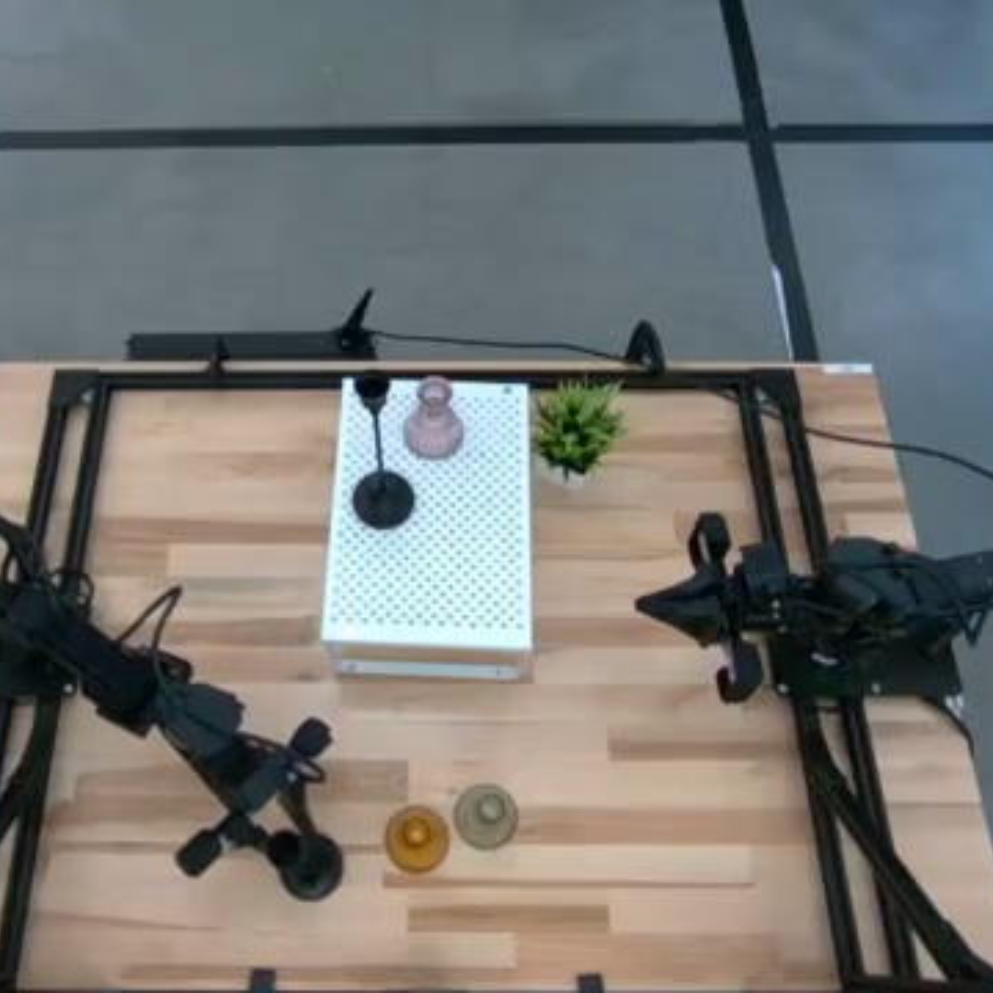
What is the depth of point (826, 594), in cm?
81.7
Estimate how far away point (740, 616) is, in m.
0.853
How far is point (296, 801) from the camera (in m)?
0.829
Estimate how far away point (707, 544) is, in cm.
91.4
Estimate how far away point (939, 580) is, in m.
0.866
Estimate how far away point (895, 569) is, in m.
0.789
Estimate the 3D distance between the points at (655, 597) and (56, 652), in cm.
56.1
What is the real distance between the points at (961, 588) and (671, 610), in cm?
28.7
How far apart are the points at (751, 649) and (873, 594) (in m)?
0.115
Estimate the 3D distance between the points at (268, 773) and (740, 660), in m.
0.441
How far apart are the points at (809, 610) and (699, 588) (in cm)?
10.5
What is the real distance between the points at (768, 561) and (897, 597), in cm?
15.4
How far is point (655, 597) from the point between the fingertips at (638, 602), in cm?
1.7
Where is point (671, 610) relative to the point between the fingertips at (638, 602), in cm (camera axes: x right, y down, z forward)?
3.0, 0.7, -1.1
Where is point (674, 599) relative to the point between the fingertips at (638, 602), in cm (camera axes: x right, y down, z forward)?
3.3, -0.4, -1.1
